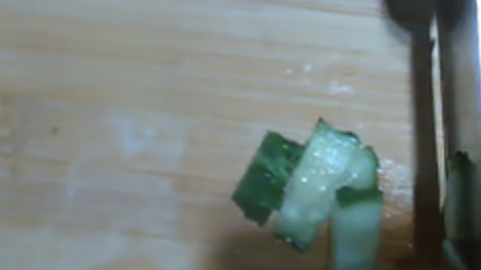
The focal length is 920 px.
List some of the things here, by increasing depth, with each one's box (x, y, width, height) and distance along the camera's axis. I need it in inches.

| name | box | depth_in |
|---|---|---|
| cucumber piece | [344, 147, 35, 43] | 11.2 |
| cucumber piece | [274, 121, 86, 131] | 11.2 |
| cucumber piece | [231, 131, 74, 94] | 11.2 |

